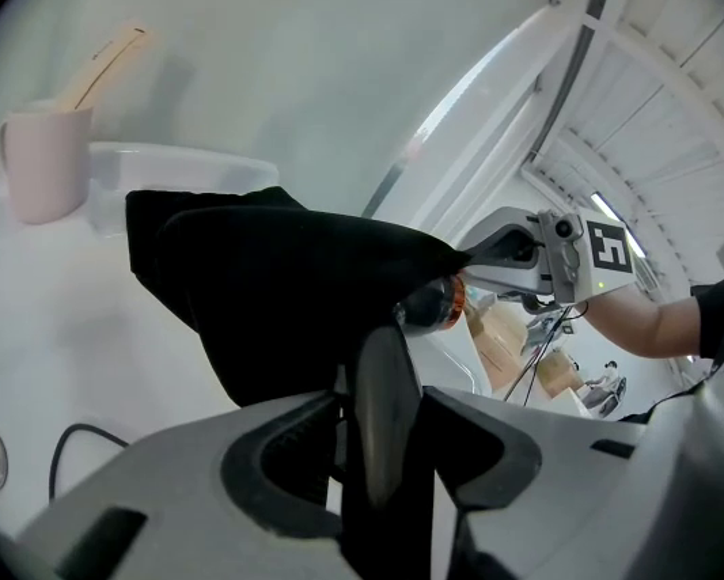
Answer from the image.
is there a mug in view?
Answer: yes, on the left
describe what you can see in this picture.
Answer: two grippers are at a black cloth over a white surface, with a pale mug on the left, a person's arm on the right and a bright room with a white ceiling behind.
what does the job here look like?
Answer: handling a black cloth with two grippers
The spot at (386,404) is how far from the camera?
Answer: 8.8 cm
Work out how far the spot at (386,404) is from the spot at pixel (231,140).
Answer: 52.1 cm
